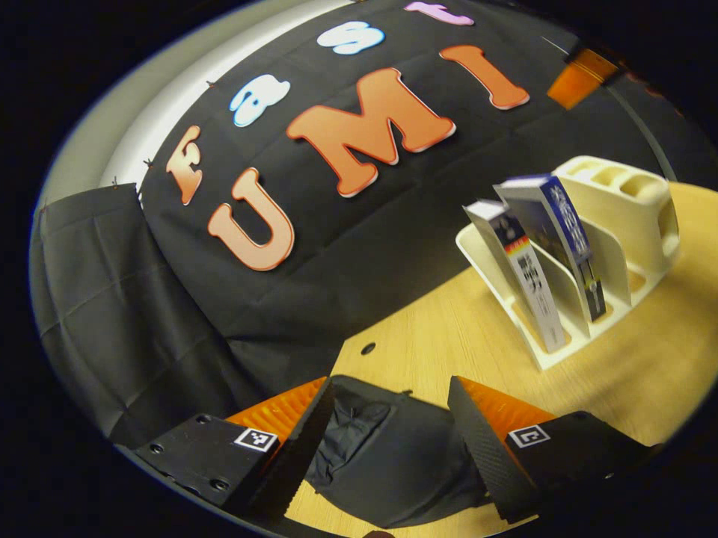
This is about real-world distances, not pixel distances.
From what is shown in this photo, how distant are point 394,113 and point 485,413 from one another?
26.80 inches

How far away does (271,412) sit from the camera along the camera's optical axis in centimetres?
9.9

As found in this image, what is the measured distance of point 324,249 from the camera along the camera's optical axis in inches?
27.92

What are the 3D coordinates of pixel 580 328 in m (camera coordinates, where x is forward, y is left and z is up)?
(0.219, -0.310, -0.095)

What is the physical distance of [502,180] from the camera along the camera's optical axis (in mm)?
543

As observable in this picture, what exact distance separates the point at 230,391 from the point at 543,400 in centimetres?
102.1

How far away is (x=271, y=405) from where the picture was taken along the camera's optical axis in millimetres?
106

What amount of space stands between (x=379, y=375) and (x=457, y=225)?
1.627 ft

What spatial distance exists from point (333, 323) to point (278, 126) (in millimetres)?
756

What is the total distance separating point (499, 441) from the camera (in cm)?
6.0

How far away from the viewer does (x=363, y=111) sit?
50.5 cm

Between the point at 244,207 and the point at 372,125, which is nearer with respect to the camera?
the point at 372,125

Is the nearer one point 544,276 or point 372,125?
point 544,276

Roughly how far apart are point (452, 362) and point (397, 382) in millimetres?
132

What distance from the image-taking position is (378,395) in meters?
0.399

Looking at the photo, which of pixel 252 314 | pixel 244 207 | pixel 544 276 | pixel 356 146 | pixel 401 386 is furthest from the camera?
pixel 252 314

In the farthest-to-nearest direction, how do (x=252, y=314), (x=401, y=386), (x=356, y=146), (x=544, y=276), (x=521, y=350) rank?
(x=252, y=314) → (x=356, y=146) → (x=401, y=386) → (x=521, y=350) → (x=544, y=276)

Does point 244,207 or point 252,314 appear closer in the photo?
point 244,207

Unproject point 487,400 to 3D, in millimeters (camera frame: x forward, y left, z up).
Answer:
(98, -67, -81)

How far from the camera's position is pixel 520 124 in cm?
43.5

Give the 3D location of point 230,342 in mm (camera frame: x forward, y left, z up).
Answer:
(935, 594, -372)

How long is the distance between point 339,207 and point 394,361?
1.568 feet

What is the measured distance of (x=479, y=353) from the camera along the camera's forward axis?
0.360 metres
